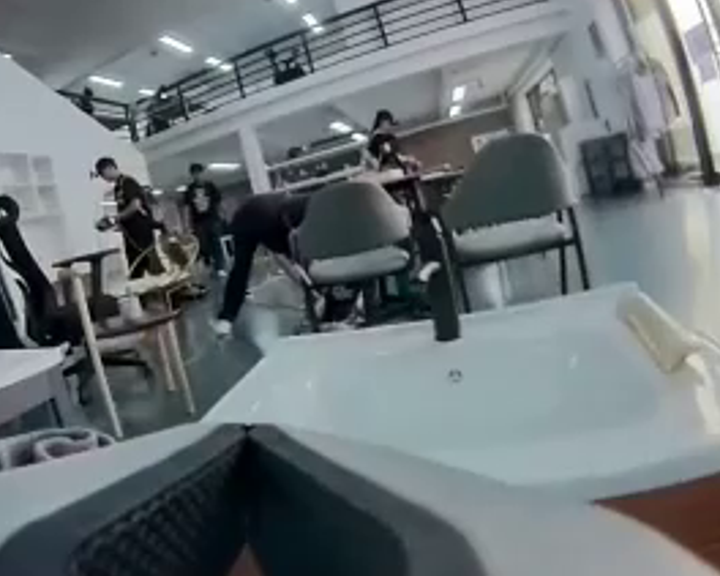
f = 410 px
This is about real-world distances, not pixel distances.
> Report the point-to-point distance between point (429, 34) and point (306, 140).
Roughly 2.5m in a straight line.
> Along the viewing direction, how far away is the basin seen at (516, 394)?
Maybe 0.5m.
> Who's closer to the camera, point (222, 58) or point (126, 1)?
Point (126, 1), by the look of it.
